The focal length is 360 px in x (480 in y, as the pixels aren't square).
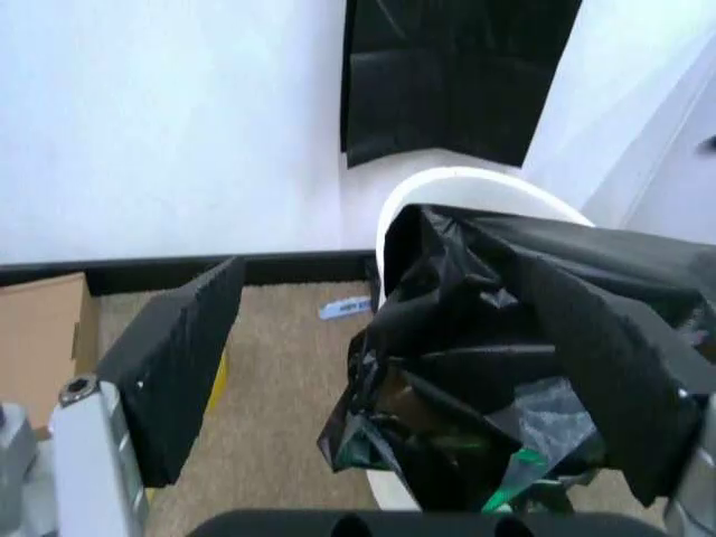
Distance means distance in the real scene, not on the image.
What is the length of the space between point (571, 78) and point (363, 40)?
323 millimetres

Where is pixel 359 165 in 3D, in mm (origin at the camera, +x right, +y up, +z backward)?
(4, 107, -488)

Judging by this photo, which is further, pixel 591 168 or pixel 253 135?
pixel 591 168

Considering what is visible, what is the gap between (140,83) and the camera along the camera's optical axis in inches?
15.56

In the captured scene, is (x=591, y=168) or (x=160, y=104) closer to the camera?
(x=160, y=104)

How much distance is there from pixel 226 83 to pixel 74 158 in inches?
7.52

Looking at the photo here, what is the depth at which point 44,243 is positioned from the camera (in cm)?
46.1

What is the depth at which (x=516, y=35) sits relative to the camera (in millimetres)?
455

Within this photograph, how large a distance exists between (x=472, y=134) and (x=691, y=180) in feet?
1.45

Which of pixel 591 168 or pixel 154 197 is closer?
pixel 154 197

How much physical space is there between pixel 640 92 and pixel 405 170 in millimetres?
380

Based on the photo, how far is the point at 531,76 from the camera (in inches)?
19.05

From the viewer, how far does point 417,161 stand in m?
0.53

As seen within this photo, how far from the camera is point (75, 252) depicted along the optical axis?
47.7cm

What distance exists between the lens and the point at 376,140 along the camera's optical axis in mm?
480

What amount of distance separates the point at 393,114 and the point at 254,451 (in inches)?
14.22

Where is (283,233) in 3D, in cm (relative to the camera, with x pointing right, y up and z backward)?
(-10.8, 4.2, -53.6)

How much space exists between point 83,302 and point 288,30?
1.216 ft

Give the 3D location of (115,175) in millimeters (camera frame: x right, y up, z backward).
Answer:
(-294, 88, -438)

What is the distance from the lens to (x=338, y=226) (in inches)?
21.68

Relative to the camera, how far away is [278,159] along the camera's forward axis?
0.47 m
